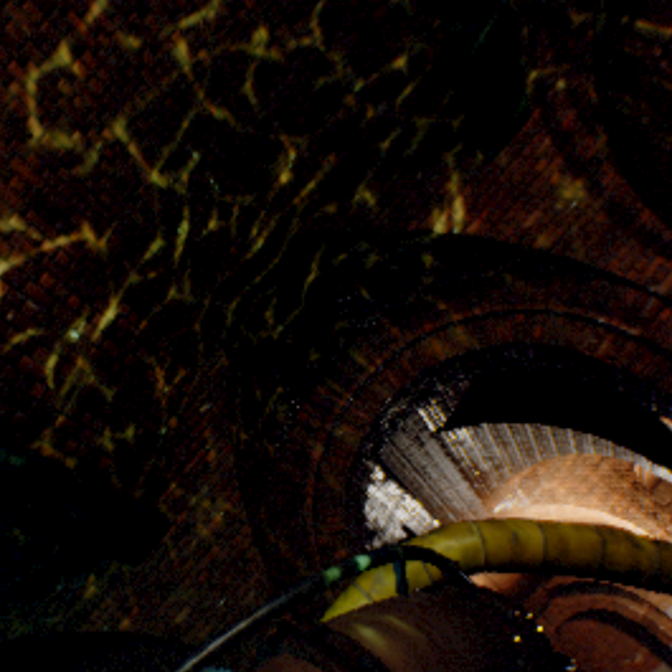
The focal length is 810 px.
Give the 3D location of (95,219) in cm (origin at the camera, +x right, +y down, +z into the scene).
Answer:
(-167, -79, 549)

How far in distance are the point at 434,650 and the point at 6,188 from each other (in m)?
3.66

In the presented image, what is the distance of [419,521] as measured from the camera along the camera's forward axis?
43.3 ft

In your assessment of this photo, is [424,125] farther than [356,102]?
Yes

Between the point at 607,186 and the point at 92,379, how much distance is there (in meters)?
5.14

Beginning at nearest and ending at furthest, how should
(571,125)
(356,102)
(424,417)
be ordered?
(356,102) → (571,125) → (424,417)

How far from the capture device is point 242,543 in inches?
299

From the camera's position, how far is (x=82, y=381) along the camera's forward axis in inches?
235

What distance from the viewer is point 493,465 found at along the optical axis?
1381 centimetres

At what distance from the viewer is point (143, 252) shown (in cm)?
598

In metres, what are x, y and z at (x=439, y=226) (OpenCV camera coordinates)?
(0.92, -0.98, 7.90)

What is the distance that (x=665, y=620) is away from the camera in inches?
973

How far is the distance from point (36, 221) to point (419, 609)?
3.36 m

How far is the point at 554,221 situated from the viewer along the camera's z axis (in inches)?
320

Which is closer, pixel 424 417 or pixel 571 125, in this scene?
pixel 571 125

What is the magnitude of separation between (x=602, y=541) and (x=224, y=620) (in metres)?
3.44

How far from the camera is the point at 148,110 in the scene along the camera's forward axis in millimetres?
5395

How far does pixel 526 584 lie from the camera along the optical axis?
21512 millimetres

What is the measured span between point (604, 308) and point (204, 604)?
469cm

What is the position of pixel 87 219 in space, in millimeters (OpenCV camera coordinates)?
(-1706, -784, 5440)

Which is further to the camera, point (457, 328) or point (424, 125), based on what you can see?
point (457, 328)

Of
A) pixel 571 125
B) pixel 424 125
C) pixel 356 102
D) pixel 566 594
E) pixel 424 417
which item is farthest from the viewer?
pixel 566 594

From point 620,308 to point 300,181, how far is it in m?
3.28
